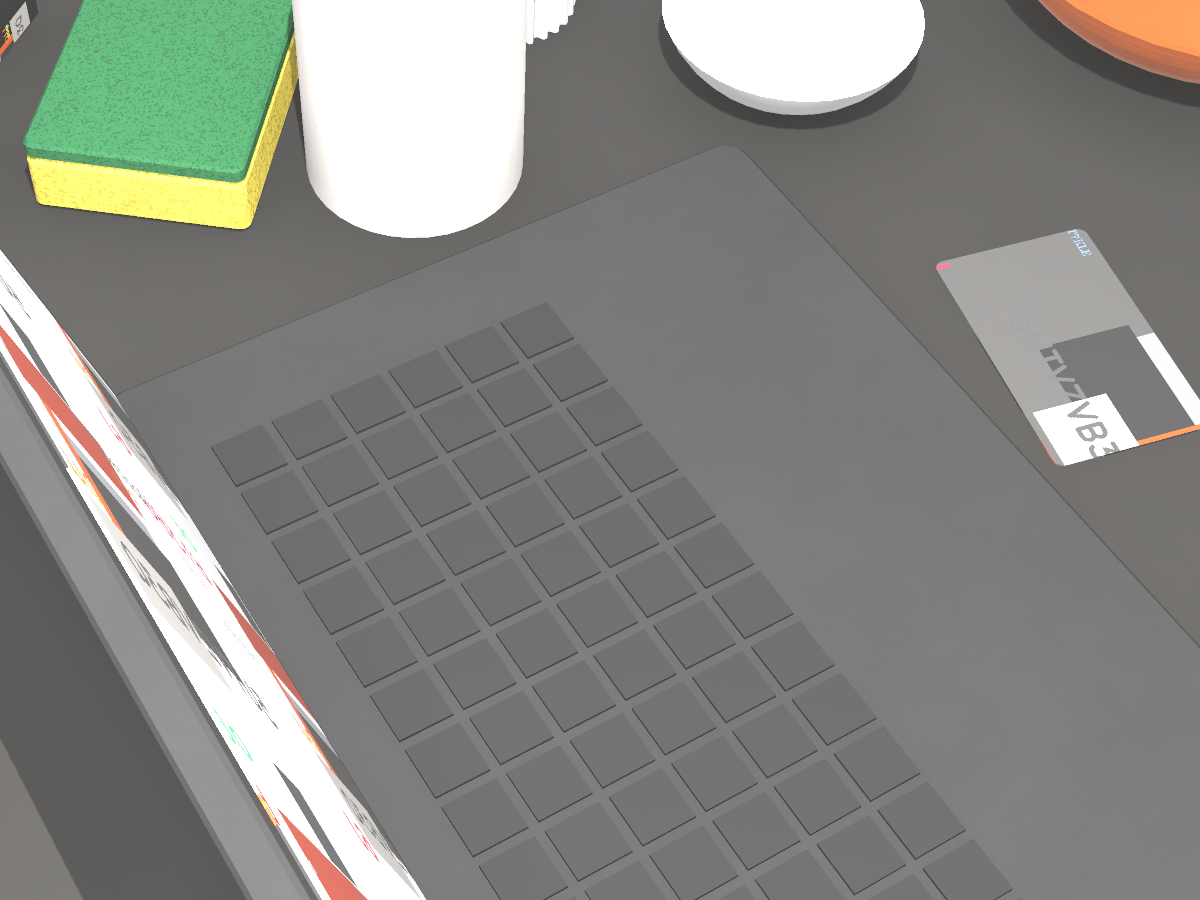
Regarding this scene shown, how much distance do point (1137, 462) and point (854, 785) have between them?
5.96 inches

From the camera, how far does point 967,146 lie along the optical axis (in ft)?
2.333

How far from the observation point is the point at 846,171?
701 mm

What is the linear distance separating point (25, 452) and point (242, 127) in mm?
319

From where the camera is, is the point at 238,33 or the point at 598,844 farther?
the point at 238,33

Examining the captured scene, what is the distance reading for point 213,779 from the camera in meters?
0.323

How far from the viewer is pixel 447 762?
21.39 inches

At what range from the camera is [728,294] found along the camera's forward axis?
0.649 meters

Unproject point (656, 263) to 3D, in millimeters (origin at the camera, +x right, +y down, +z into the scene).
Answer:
(17, -58, 655)

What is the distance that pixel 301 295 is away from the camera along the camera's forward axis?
0.657 meters

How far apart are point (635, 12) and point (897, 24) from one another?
9.2 cm

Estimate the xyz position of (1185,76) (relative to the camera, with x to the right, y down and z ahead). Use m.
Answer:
(0.193, -0.123, 0.700)

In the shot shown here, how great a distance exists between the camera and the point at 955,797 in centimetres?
54.5

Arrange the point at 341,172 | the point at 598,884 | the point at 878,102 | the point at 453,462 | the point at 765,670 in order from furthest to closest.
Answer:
the point at 878,102
the point at 341,172
the point at 453,462
the point at 765,670
the point at 598,884

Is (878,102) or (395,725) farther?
(878,102)

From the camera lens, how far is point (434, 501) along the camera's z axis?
0.594 meters

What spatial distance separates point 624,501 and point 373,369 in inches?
3.41
